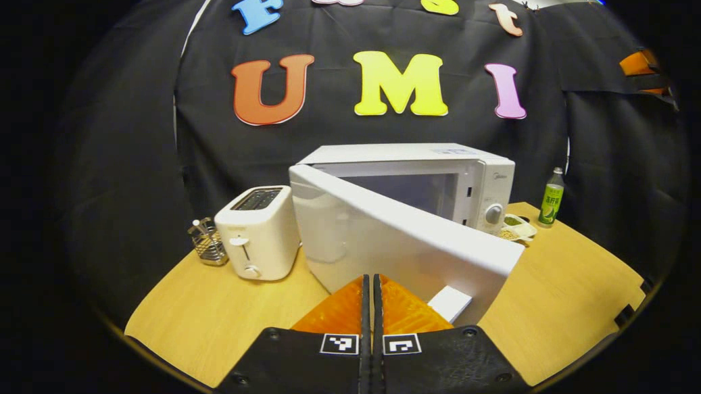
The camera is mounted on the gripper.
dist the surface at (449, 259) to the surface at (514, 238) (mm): 471
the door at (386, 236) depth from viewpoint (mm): 151
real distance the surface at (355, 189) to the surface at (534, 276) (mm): 423
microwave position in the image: (487, 176)
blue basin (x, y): Blue basin not visible.
